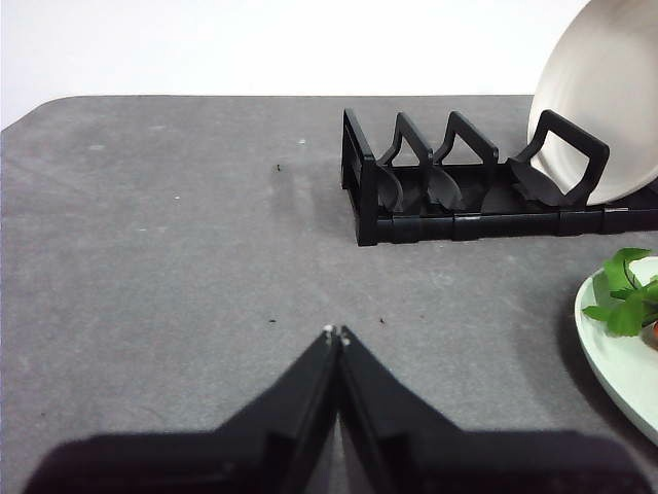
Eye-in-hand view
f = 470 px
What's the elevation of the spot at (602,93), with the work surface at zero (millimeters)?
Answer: 94 mm
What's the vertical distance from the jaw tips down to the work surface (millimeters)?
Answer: 118 mm
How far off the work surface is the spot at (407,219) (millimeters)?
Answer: 19 mm
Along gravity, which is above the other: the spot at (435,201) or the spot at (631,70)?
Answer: the spot at (631,70)
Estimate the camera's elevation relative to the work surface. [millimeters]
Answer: 215 mm
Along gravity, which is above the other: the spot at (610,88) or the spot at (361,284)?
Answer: the spot at (610,88)
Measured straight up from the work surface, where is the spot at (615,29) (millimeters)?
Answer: 146 mm
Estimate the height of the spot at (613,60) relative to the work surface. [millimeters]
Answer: 122 mm
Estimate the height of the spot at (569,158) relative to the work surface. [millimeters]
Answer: 35 mm
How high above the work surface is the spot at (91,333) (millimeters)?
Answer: 0 mm
